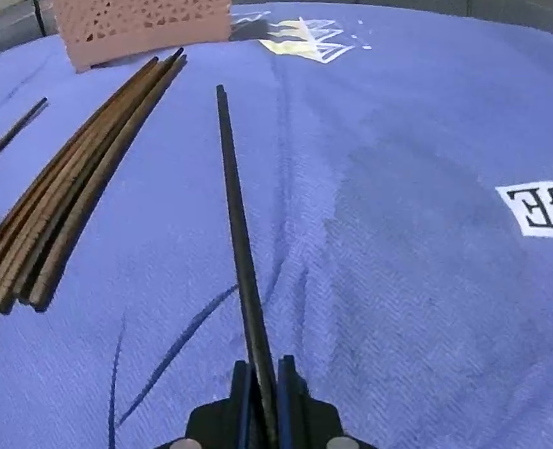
Operator: How much is the distance from the black chopstick at <234, 186> to the surface at <301, 441>? Use a full sentence.
Robot: The real-world distance between the black chopstick at <234, 186> and the surface at <301, 441> is approximately 12.5 cm.
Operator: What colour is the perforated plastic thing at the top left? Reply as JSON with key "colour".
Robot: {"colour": "pink"}
Operator: Report the depth value at the surface at <261, 23>. Tell me briefly.
Robot: The scene depth at the surface at <261, 23> is 38.3 cm.
Operator: which is nearer, the black chopstick at <234, 186> or the surface at <290, 368>
Use a full sentence.
Robot: In this photo, of the black chopstick at <234, 186> and the surface at <290, 368>, the one closer to the camera is the surface at <290, 368>.
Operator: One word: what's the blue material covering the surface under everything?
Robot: Cloth
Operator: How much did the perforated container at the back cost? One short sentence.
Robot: I can't tell its price from the photo.
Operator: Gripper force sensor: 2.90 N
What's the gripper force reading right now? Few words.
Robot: 2.90 N
Operator: Need the camera-distance difference: the surface at <481, 133> minus the surface at <202, 231>. Use a full sentence.
Robot: The surface at <481, 133> is more remote from the camera than the surface at <202, 231> by 4.8 cm.
